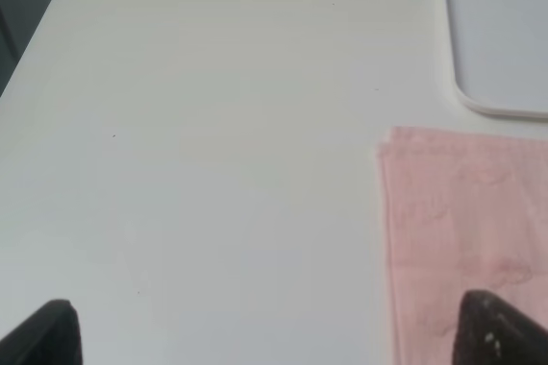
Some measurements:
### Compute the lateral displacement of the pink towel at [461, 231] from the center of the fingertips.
14.5 centimetres to the right.

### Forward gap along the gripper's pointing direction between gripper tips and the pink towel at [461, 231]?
25.0 centimetres.

